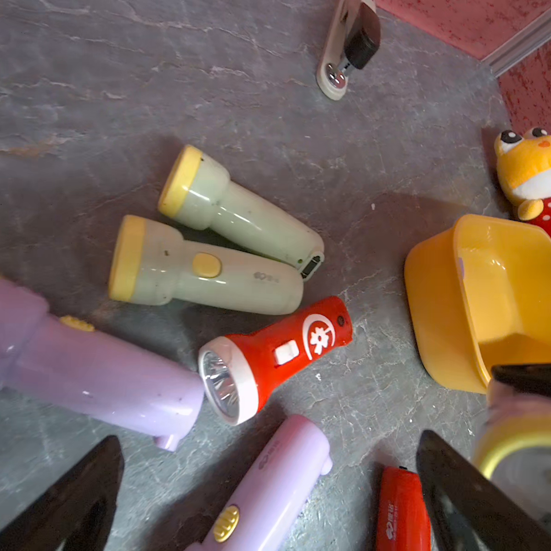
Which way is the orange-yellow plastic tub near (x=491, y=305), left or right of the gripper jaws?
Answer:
right
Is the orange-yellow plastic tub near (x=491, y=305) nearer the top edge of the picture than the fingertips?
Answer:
yes
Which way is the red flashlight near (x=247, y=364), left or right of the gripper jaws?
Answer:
left
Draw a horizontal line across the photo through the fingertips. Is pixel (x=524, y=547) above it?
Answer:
no
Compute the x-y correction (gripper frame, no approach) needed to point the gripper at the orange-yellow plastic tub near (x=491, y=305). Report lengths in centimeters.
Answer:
28.9 right and 12.8 down
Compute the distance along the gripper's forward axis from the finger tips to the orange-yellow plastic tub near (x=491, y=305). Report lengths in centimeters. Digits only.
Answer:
27.8
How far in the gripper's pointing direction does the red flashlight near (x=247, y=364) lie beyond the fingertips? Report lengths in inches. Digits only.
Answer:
2.7
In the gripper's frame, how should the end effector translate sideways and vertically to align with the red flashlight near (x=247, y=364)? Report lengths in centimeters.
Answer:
1.2 left and 3.1 down
